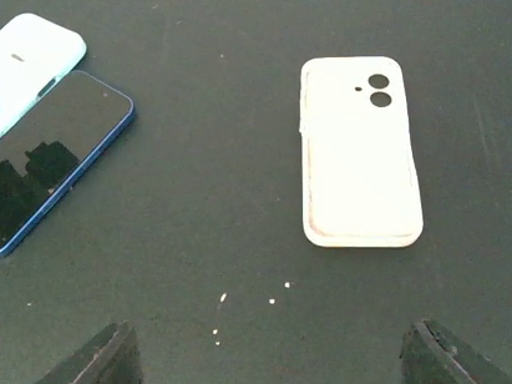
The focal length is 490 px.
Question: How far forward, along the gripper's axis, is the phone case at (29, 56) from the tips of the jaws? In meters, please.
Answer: 0.32 m

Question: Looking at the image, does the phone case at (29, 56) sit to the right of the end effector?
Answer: No

